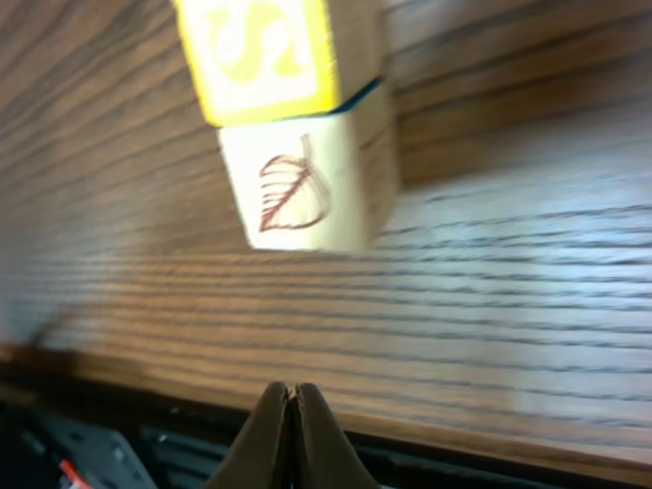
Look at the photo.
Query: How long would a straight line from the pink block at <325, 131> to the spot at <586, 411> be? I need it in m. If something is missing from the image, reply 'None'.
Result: None
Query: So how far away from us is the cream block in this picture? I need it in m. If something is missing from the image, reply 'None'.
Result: Maybe 0.093m.
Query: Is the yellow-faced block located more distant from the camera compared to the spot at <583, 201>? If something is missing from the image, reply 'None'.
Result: no
